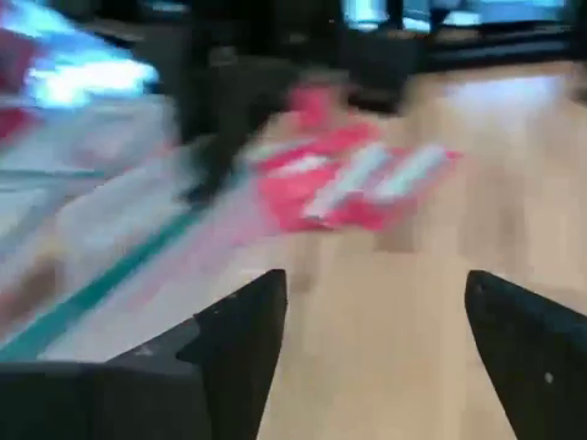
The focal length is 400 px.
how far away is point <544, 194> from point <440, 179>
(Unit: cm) 10.5 cm
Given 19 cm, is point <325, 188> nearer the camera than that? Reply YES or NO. NO
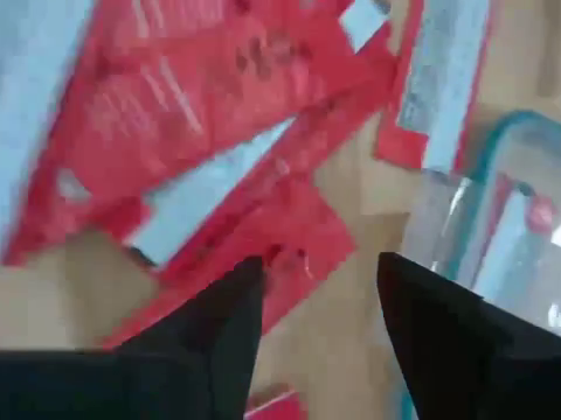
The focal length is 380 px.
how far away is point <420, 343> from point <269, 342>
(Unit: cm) 8.0 cm
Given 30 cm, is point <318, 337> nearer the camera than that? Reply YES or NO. YES
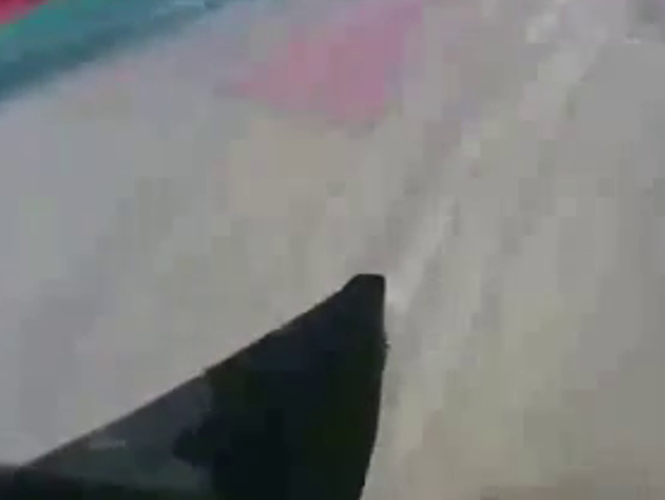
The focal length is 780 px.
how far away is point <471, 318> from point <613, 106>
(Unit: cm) 6.4 cm
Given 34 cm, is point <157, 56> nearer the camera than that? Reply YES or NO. YES
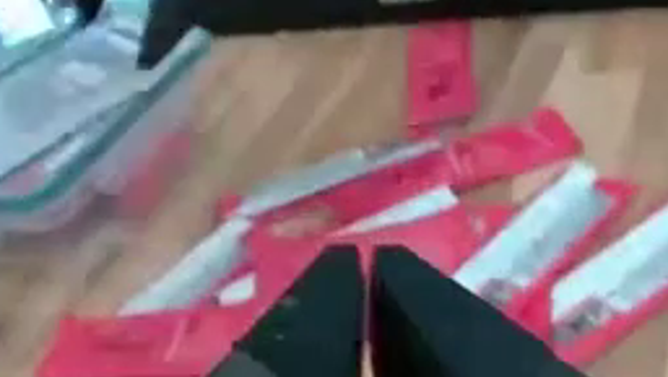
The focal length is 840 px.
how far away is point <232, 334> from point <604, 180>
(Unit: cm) 22.6 cm
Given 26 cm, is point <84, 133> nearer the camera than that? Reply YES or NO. NO
